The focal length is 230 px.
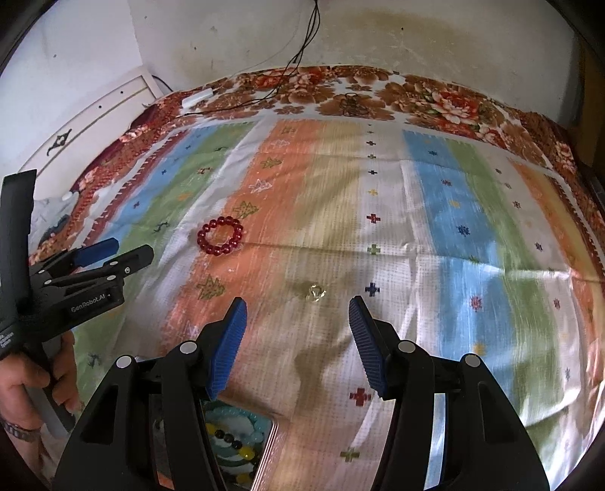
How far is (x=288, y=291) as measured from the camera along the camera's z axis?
0.856 ft

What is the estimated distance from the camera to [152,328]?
23.4 cm

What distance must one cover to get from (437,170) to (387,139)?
145 mm

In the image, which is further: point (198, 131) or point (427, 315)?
point (198, 131)

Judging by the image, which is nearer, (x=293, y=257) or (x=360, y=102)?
(x=293, y=257)

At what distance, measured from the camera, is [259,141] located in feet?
1.60

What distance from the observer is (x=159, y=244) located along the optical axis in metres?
0.32

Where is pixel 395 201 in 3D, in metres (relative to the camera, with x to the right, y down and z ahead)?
(0.144, -0.071, 0.333)

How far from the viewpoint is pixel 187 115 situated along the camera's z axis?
0.69 m

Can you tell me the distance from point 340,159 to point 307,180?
8.8 centimetres

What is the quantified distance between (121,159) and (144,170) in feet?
0.70

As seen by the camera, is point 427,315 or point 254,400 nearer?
point 254,400

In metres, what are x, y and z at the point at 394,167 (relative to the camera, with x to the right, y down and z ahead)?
(0.171, -0.147, 0.388)

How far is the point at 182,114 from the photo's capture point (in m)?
0.71

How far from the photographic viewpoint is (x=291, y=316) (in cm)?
24.2

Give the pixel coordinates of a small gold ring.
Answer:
(316,293)

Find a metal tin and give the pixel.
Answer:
(242, 446)

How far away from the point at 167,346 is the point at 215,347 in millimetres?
205

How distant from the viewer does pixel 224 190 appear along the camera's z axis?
38.9 cm
